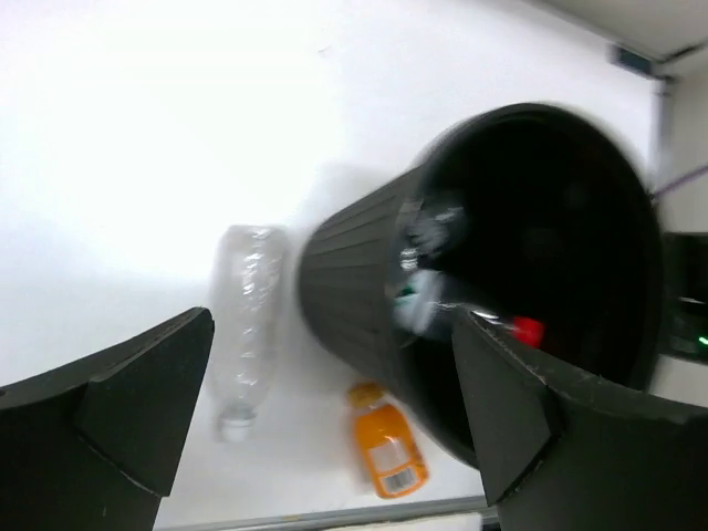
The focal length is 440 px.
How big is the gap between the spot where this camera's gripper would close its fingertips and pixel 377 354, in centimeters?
11.4

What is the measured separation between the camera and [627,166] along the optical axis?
0.974 feet

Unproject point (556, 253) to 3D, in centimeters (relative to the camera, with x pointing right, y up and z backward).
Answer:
(18.6, 1.4, -38.0)

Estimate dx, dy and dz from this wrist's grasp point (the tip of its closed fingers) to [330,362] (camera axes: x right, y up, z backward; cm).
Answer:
(-1.2, -8.9, -34.9)

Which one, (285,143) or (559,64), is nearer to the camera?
(285,143)

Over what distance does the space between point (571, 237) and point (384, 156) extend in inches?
9.49

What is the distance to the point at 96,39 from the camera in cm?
41.1

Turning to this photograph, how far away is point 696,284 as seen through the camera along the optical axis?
376 mm

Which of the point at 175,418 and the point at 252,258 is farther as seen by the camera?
the point at 252,258

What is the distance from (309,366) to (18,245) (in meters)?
0.304

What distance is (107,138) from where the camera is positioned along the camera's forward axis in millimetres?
414

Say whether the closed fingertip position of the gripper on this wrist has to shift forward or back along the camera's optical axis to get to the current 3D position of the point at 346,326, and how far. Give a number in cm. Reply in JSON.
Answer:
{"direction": "forward", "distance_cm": 17.1}

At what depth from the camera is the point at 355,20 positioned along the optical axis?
1.678ft

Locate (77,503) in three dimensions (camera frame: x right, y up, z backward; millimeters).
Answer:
(-49, -43, -79)

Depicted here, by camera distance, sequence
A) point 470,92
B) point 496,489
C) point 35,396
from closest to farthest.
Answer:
point 35,396 < point 496,489 < point 470,92

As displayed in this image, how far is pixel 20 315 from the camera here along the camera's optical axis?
1.272 ft

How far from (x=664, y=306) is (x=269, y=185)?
37.4cm

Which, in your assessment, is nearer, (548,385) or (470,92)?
(548,385)

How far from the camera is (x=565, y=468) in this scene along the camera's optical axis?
0.072 metres

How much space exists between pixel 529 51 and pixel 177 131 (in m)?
0.501

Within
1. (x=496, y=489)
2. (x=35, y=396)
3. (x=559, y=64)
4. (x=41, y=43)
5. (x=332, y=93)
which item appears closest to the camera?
(x=35, y=396)

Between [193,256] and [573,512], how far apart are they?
1.385 feet

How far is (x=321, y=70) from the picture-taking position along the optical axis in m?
0.495

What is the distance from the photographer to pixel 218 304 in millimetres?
453

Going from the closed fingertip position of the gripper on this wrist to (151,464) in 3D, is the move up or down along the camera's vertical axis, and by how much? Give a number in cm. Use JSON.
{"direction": "down", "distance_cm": 3.1}

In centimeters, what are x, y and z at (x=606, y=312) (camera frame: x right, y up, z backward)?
(21.1, -3.5, -34.8)

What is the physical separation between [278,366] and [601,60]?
678 mm
